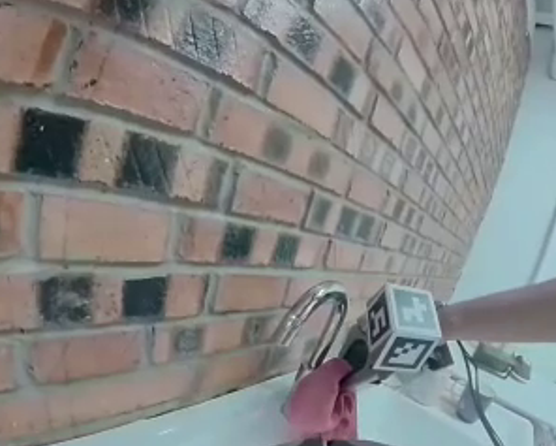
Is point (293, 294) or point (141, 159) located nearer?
point (141, 159)

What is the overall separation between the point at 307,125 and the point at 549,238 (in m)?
1.547

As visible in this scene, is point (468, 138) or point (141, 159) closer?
point (141, 159)

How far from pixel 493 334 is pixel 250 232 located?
32.0cm

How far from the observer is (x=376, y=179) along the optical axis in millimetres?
489

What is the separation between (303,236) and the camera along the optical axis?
0.402m

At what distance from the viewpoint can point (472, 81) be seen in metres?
0.681

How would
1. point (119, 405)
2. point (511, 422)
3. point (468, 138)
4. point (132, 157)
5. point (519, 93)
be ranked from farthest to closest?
point (519, 93), point (468, 138), point (511, 422), point (119, 405), point (132, 157)

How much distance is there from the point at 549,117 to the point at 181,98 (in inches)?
75.23

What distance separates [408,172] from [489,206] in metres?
1.185

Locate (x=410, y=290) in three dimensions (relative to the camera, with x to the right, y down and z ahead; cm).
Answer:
(15.6, 7.6, 30.4)

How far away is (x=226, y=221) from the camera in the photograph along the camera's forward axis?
313 mm

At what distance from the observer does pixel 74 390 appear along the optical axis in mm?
229

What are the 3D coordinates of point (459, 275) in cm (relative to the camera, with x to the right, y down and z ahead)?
(99.0, 25.3, 134.0)

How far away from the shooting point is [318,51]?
1.067ft

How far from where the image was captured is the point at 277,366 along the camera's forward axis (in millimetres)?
446

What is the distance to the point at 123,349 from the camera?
0.261 m

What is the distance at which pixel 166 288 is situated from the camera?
283 mm

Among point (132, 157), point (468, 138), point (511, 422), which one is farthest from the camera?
point (468, 138)

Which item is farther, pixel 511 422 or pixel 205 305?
pixel 511 422

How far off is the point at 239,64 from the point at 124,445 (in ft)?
1.385

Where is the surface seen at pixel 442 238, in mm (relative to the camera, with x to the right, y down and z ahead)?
(561, 32, 879)

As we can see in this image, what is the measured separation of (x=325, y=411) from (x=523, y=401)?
3.217 feet
